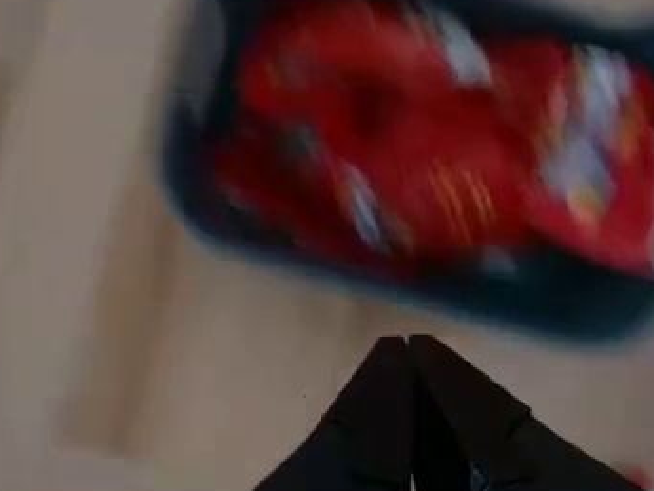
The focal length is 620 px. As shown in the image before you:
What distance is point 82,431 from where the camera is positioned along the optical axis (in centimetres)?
22.6

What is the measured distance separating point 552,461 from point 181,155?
138mm

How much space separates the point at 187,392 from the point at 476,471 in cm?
18.2

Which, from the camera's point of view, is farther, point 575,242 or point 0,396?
point 0,396

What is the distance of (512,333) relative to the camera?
23.6cm

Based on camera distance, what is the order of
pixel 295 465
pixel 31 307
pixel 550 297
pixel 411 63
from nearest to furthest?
pixel 295 465 → pixel 411 63 → pixel 550 297 → pixel 31 307

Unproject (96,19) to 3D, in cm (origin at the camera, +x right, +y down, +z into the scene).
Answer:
(-8.2, -8.0, 22.1)

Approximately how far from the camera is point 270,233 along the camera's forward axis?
18.6 centimetres

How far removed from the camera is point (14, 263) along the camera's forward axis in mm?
222

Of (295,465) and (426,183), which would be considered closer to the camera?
(295,465)

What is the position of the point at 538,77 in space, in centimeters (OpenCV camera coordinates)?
(6.4, -5.1, 18.6)

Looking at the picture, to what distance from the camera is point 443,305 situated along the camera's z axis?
7.52 inches

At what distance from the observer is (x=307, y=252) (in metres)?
0.185

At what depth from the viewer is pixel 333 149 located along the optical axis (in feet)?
0.601

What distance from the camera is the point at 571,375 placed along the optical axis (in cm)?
23.9

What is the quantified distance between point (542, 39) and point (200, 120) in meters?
0.110

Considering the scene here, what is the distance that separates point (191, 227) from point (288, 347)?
0.081m

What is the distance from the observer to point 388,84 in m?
0.178

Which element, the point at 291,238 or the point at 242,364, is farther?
the point at 242,364

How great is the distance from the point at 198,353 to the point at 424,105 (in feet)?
0.395

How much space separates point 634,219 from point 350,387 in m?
0.139

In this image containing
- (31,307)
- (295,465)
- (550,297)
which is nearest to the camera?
(295,465)

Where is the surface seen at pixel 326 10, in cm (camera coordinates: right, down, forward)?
(0.0, -6.8, 18.1)
